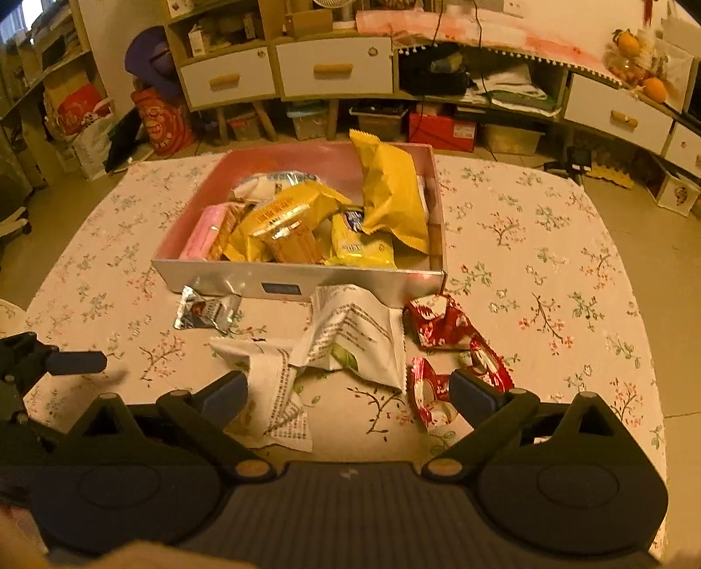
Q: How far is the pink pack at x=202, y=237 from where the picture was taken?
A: 0.288 m
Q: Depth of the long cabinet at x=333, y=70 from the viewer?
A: 0.847 m
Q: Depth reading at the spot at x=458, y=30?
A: 0.674 m
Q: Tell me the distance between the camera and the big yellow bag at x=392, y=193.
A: 0.259 m
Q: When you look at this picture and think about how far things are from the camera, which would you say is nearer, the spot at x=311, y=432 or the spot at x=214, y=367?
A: the spot at x=311, y=432
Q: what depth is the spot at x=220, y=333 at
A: 0.264 m
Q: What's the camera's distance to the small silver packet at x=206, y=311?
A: 0.259 m
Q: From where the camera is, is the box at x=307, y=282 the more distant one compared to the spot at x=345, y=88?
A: nope
